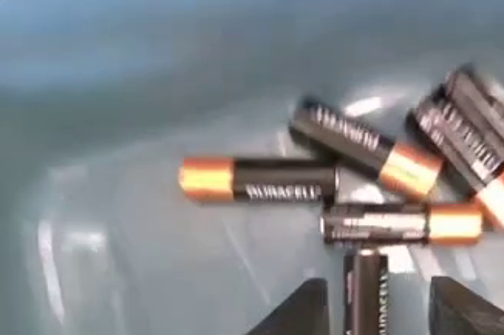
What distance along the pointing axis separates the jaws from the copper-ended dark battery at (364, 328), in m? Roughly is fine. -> 0.03 metres
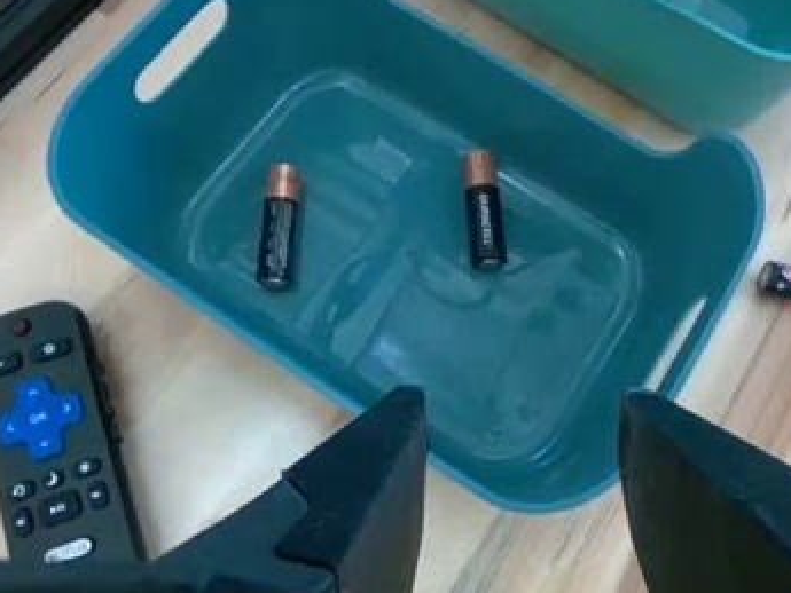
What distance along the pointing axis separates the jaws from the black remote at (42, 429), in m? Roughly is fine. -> 0.13 metres
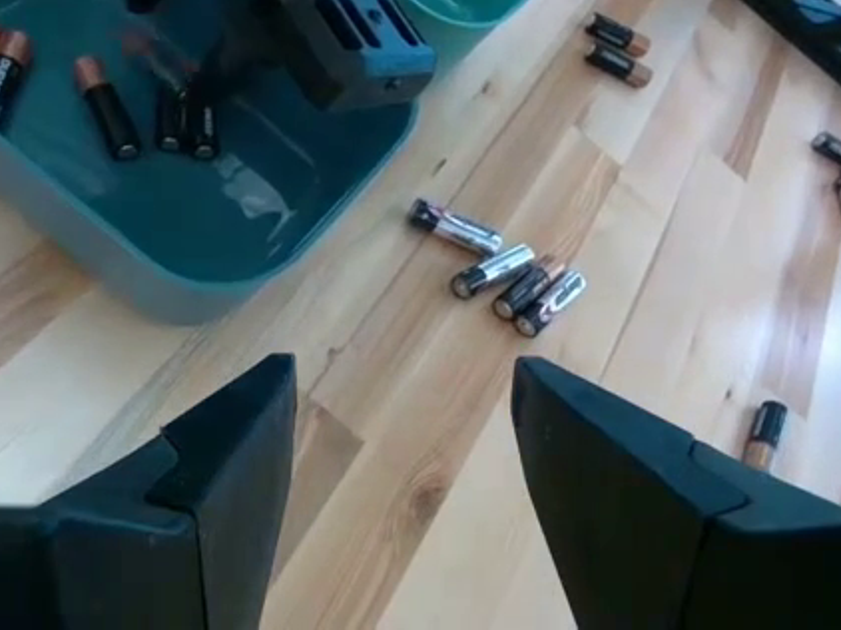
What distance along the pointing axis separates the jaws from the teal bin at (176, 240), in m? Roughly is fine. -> 0.17 metres
